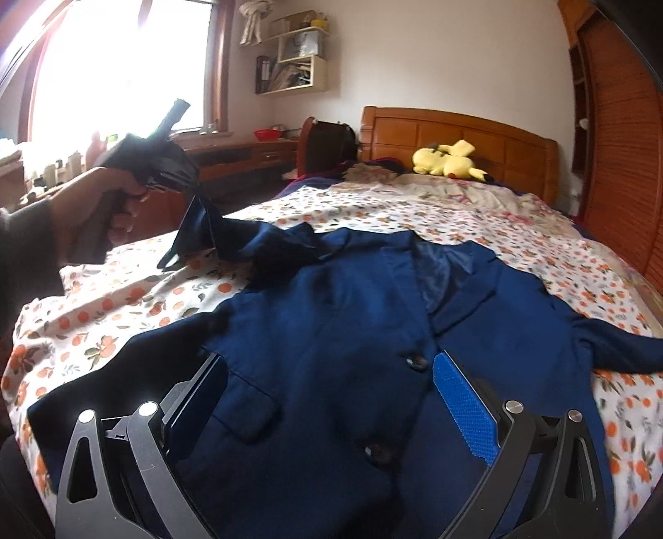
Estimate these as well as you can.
Prompt: which of point (480,392) and point (408,365) does the camera see from farther away
Response: Point (408,365).

Prompt: Which is more close to camera, point (514,359) or point (422,111)?
Response: Point (514,359).

Prompt: Please estimate how far point (343,104) lies from point (480,392). Answer in centimetres.
Response: About 219.8 centimeters.

Prompt: I wonder if point (151,339) is further away from the camera than point (390,91). Reply YES or NO.
Response: NO.

Prompt: So how far away from us is point (343,104) in this picture in centimetres?
Response: About 170.3 centimeters.

Prompt: What's the straight distance from point (390,91) over to point (151,339) in centimetres?
Response: About 208.2 centimeters.

Prompt: How far do you reckon point (514,359) is from point (422,111) in centimetres?
Response: About 184.4 centimeters.

